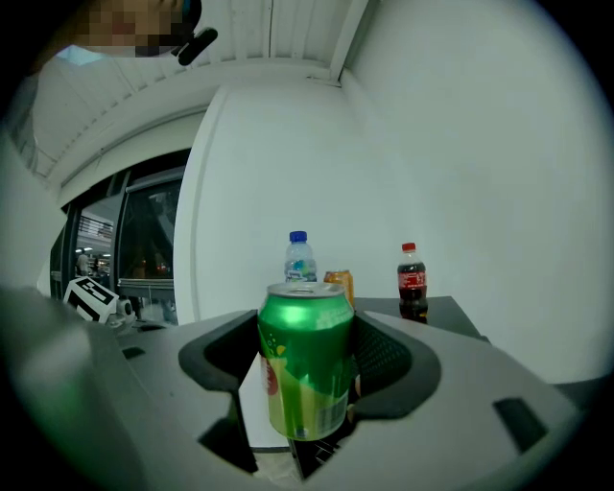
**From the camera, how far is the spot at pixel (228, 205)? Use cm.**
59.0 cm

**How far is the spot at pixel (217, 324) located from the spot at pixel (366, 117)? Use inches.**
45.8 in

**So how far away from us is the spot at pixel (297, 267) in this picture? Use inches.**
11.4 in

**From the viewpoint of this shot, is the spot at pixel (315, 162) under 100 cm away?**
yes

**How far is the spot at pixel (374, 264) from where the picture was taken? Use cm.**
64.2 cm

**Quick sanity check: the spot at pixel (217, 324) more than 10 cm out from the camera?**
no

